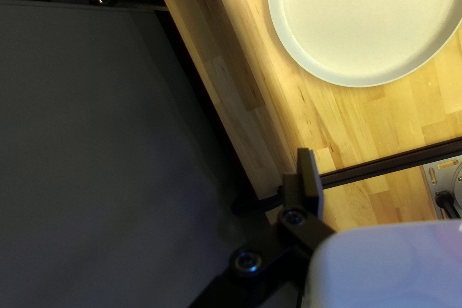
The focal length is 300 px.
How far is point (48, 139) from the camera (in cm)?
34.0
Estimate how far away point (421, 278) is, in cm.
6.6
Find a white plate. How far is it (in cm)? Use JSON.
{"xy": [368, 39], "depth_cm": 41.8}
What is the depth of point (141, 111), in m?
0.49
